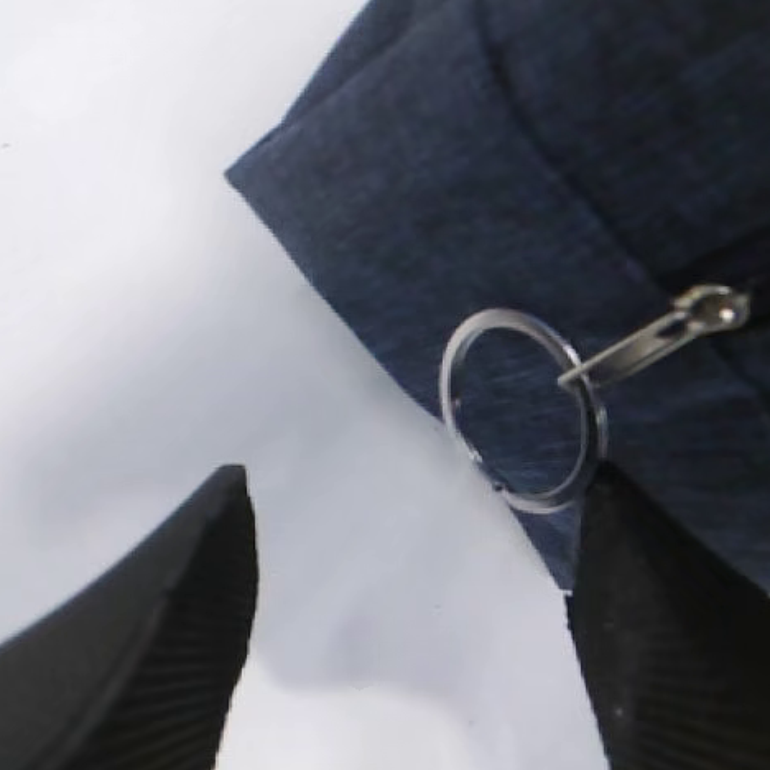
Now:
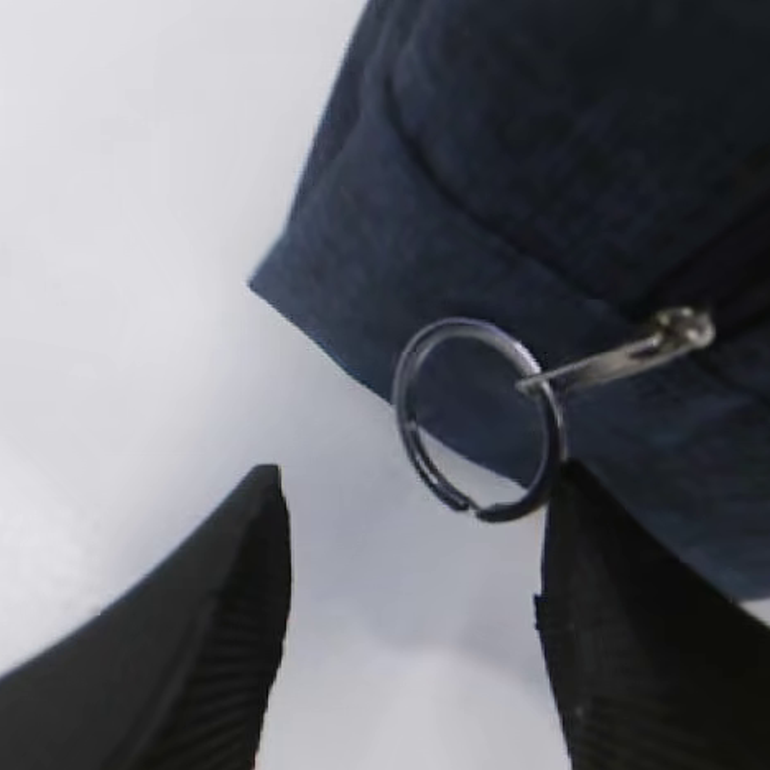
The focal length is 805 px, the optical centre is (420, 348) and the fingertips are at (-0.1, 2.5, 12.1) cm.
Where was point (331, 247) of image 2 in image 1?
[351, 147]
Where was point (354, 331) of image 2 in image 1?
[346, 242]
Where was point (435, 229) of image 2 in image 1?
[488, 149]
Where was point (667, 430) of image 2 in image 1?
[650, 407]
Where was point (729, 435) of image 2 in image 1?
[715, 423]
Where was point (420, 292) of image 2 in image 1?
[445, 211]
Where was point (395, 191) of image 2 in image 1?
[455, 99]
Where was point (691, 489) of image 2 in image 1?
[653, 471]
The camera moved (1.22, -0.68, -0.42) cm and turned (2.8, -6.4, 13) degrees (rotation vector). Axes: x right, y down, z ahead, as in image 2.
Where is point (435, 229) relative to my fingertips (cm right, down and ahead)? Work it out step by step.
Same point in image 1: (488, 149)
Lens distortion: small
With the camera's turn undone = (488, 149) rotated by (-2.8, 6.4, -13) degrees = (535, 167)
Parallax in x = 535 - 435 = 100 px
Pixels from centre = 535 - 420 = 115 px
Depth = (focal length * move right - pixels from centre * move ahead) / parallax = (805 * 1.22 - 115 * (-0.42)) / 100 = (982.1 - (-48.3)) / 100 = 1030.4 / 100 = 10.3 cm
Right of the camera = (x - centre x) * depth / focal length = (435 - 420) * 10.3 / 805 = 0.2 cm
Down from the camera = (y - centre y) * depth / focal length = (229 - 348) * 10.3 / 805 = -1.5 cm
From the fingertips = (right, down, depth) - fingertips = (0.2, -1.5, 10.3) - (-0.1, 2.5, 12.1) = (0.3, -4.0, -1.8) cm
Would the fingertips close on that exact spot? no
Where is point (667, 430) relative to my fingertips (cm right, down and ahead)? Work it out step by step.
Same point in image 1: (650, 407)
Lens distortion: small
With the camera's turn undone = (650, 407) rotated by (-2.8, 6.4, -13) degrees = (764, 383)
Parallax in x = 764 - 667 = 97 px
Pixels from centre = 764 - 420 = 344 px
Depth = (focal length * move right - pixels from centre * move ahead) / parallax = (805 * 1.22 - 344 * (-0.42)) / 97 = (982.1 - (-144.48)) / 97 = 1126.58 / 97 = 11.6 cm
Right of the camera = (x - centre x) * depth / focal length = (667 - 420) * 11.6 / 805 = 3.6 cm
Down from the camera = (y - centre y) * depth / focal length = (430 - 348) * 11.6 / 805 = 1.2 cm
From the fingertips = (right, down, depth) - fingertips = (3.6, 1.2, 11.6) - (-0.1, 2.5, 12.1) = (3.7, -1.3, -0.5) cm
Would the fingertips close on that exact spot? maybe
